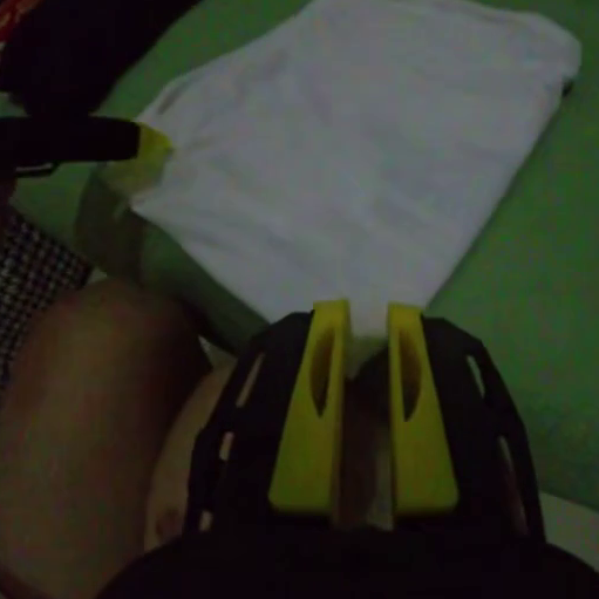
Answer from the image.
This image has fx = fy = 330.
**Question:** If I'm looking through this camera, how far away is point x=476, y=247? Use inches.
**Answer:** Close to 7.1 in.

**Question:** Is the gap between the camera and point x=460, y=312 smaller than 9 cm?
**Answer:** Nope

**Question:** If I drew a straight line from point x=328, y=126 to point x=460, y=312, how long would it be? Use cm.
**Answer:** I'd say 15.5 cm.

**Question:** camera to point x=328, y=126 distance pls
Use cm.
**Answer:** Maybe 21.7 cm.

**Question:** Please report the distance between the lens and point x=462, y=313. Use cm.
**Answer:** Roughly 17.3 cm from the viewpoint.

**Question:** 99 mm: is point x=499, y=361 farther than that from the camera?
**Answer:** Yep

